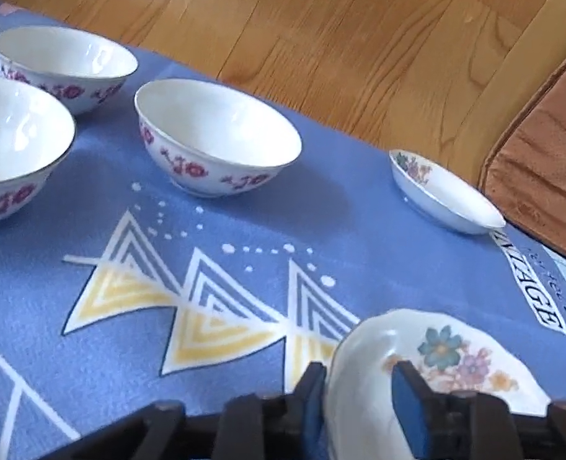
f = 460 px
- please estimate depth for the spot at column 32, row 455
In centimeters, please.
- 11 cm
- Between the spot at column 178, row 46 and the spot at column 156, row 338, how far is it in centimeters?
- 36 cm
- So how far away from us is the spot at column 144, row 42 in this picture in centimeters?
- 43 cm
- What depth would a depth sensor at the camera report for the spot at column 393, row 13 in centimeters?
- 44 cm
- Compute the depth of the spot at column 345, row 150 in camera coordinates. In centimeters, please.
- 39 cm
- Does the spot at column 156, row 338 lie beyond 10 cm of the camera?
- Yes
